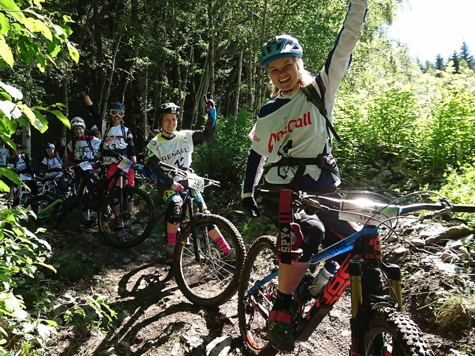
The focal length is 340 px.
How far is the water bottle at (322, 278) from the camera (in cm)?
262.9
